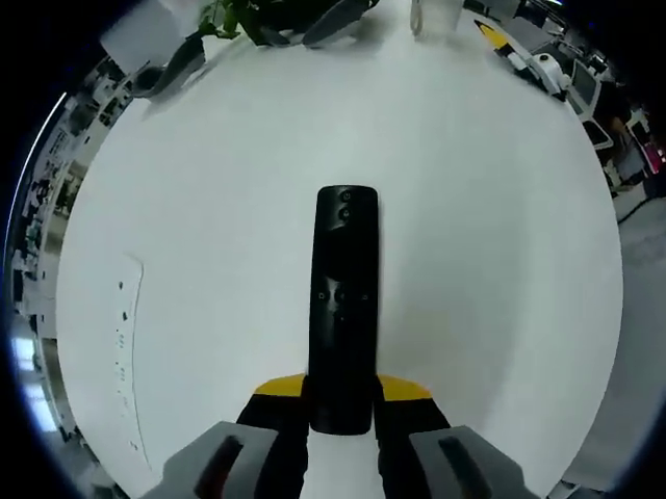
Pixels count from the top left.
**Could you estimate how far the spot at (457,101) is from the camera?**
Somewhere near 6.3 in.

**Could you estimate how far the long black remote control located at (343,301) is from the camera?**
Somewhere near 4.4 in.

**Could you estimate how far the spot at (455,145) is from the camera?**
Somewhere near 5.9 in.

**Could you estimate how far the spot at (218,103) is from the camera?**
Somewhere near 7.1 in.

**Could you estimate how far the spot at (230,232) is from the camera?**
Somewhere near 5.8 in.

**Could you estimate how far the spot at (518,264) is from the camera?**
Somewhere near 5.1 in.

